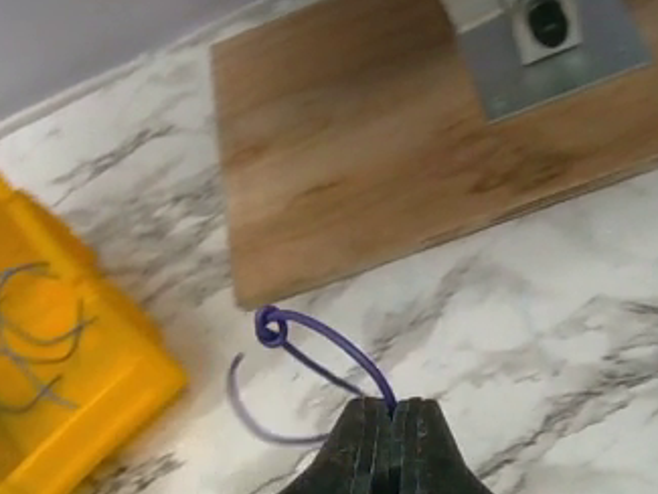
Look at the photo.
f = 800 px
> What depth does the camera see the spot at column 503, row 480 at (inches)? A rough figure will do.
About 15in.
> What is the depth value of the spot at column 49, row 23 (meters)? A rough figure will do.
About 0.63m.
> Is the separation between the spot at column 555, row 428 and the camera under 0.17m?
No.
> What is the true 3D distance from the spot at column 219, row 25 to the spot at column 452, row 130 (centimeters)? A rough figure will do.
About 24cm.
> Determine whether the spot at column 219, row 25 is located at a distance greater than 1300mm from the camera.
No.
